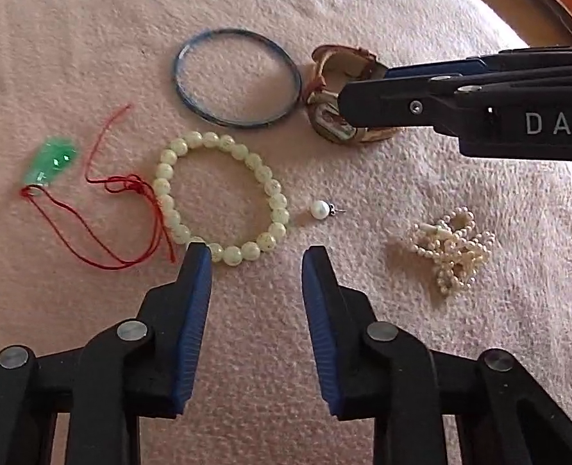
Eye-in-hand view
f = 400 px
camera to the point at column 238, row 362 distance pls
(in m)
0.147 meters

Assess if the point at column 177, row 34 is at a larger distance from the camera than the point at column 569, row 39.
nope

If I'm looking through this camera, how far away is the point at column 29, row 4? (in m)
0.180 meters

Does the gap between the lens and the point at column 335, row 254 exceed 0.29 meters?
nope

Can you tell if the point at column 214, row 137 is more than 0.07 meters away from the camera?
yep

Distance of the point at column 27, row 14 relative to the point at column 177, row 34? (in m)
0.101 meters

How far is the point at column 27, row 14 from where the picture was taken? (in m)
0.176 meters

